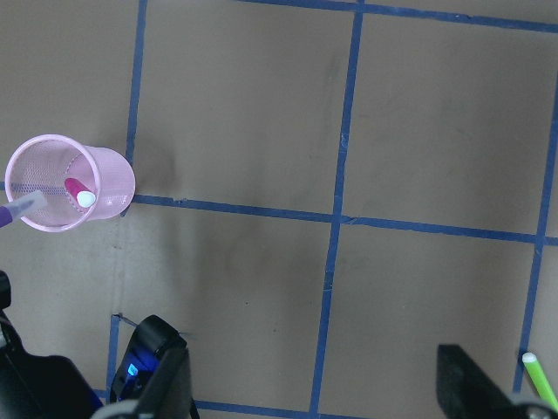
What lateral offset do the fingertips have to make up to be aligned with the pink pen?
left by 7.3 in
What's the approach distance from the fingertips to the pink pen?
8.0 in
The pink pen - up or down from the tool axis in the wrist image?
up
